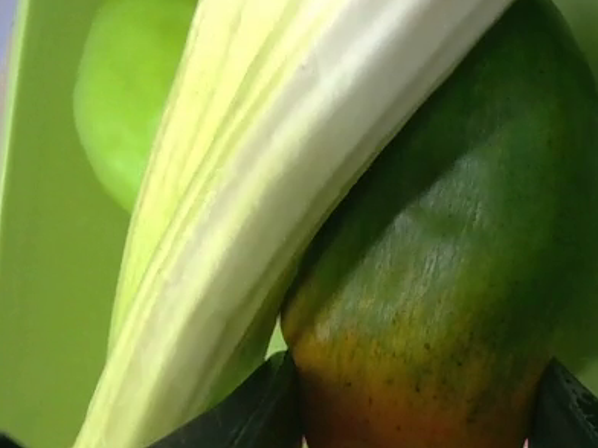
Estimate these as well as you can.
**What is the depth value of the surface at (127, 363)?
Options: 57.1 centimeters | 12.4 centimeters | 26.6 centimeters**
12.4 centimeters

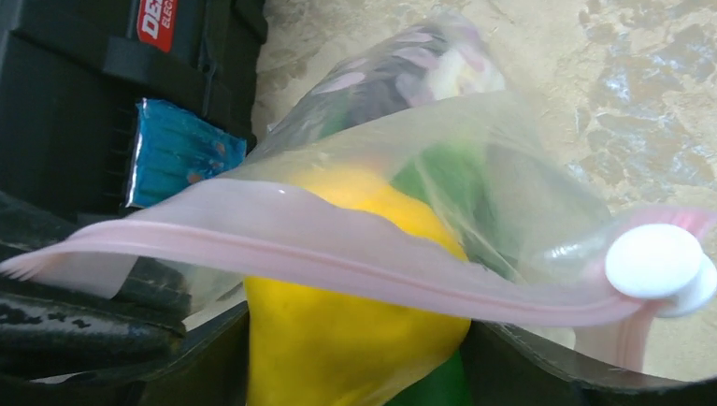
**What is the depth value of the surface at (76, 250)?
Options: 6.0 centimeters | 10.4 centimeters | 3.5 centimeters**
6.0 centimeters

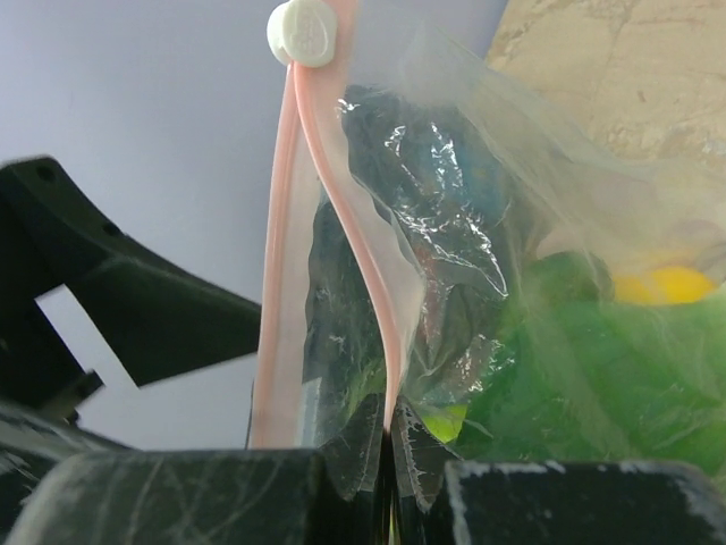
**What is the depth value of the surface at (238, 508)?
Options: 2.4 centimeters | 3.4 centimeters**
3.4 centimeters

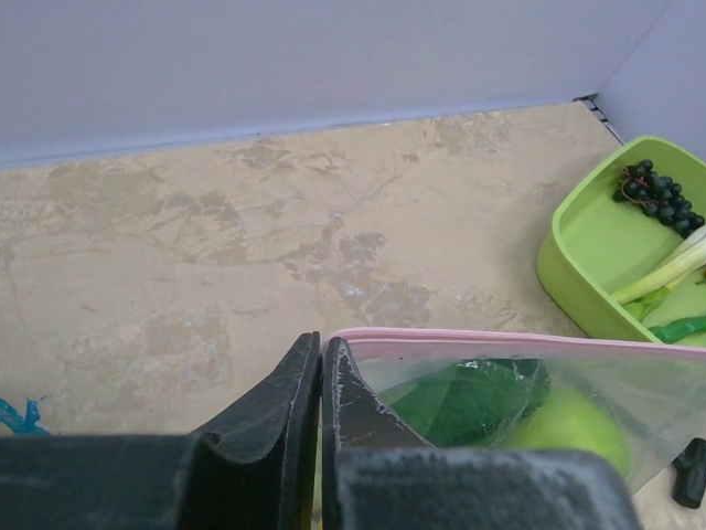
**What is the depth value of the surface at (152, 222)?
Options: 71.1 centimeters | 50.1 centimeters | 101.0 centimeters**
50.1 centimeters

